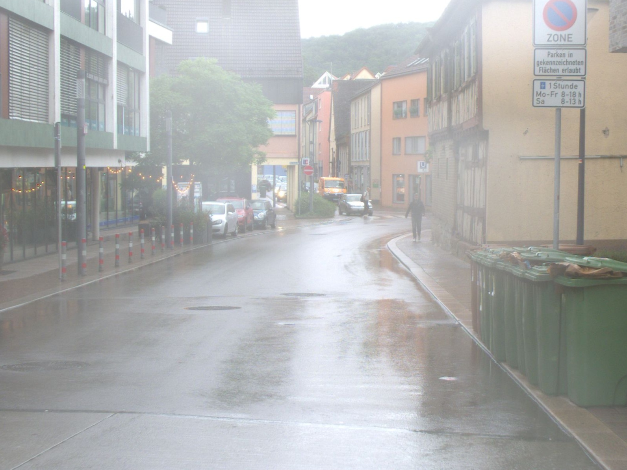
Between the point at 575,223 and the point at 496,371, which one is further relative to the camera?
the point at 575,223

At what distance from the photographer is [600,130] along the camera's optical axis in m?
30.0

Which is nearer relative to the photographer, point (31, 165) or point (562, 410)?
point (562, 410)

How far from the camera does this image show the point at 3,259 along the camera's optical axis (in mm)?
32378

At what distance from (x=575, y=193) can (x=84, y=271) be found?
39.1ft

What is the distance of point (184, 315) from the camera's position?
19.2m

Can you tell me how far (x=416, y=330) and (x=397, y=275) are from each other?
2.12ft

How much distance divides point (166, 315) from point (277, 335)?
3.68 meters

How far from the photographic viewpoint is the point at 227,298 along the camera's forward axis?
2230 cm

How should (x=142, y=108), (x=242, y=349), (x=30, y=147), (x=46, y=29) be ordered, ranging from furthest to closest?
(x=142, y=108) → (x=46, y=29) → (x=30, y=147) → (x=242, y=349)

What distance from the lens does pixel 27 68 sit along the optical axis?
2996 cm

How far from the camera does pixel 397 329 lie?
1538cm

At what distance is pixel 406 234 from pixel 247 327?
2.91 m

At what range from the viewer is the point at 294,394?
11301 mm

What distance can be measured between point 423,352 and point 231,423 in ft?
18.9

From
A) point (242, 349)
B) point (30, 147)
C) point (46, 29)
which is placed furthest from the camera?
point (46, 29)

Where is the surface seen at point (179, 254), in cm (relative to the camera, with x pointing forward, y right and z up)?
(4166, -414, -58)

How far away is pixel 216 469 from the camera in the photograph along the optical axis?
8.05m

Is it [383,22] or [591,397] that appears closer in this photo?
[591,397]

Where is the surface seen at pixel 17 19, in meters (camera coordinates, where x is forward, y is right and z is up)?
(29.15, -6.41, 4.65)

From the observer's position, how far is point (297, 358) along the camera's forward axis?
14147 mm

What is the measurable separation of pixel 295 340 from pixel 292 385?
411 centimetres

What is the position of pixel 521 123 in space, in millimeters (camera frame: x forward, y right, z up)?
(30013, 4623, 2471)
